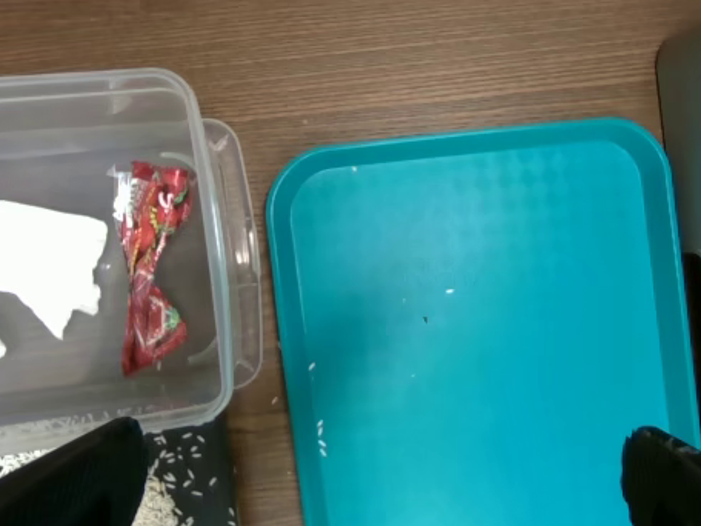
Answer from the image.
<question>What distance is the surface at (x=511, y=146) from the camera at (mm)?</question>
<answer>367</answer>
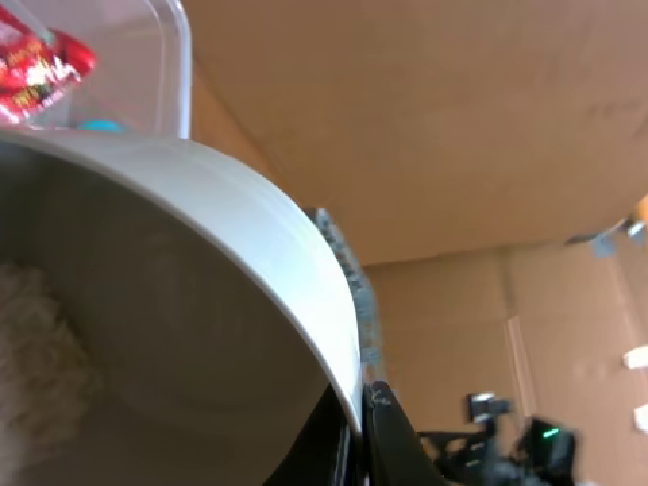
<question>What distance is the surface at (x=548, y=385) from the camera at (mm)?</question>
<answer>1055</answer>
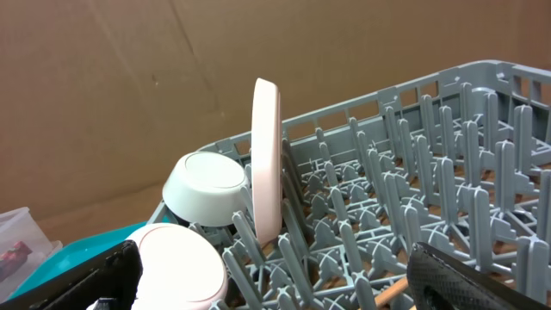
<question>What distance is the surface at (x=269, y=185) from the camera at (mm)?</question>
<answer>242</answer>
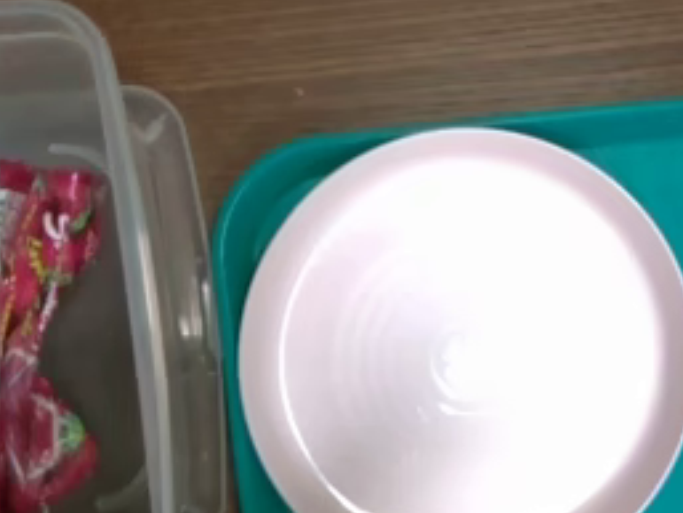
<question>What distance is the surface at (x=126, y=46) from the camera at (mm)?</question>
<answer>377</answer>
